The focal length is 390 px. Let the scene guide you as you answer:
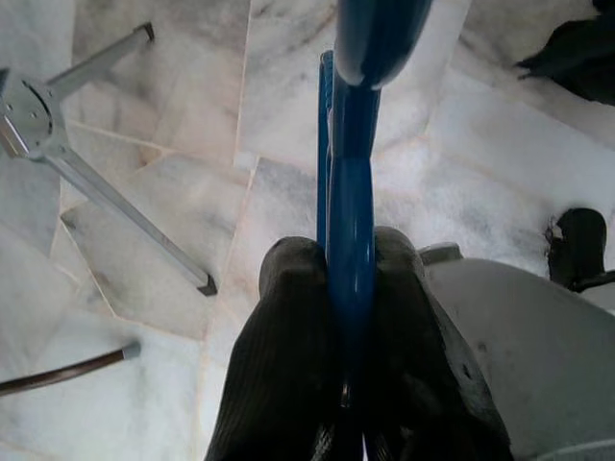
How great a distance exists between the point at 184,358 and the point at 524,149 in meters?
0.649

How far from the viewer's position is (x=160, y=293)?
0.671m

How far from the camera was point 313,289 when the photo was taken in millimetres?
68

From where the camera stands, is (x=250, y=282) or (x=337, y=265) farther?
(x=250, y=282)

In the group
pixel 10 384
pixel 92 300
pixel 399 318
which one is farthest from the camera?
pixel 92 300

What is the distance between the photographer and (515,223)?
1.982ft

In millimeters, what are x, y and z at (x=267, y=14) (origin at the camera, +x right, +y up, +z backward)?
(-74, 348, -631)

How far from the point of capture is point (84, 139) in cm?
67.3

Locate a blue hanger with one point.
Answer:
(350,192)

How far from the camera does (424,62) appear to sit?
607mm

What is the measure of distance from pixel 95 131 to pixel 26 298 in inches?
12.95

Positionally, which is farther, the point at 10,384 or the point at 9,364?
the point at 9,364

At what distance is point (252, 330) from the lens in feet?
0.205

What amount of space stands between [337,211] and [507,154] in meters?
0.614

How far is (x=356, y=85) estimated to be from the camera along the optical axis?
0.209 feet

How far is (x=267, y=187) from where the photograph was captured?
2.102ft

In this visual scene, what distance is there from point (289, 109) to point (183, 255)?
284 millimetres

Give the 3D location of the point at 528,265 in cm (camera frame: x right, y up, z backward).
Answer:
(33.3, -5.5, -60.5)
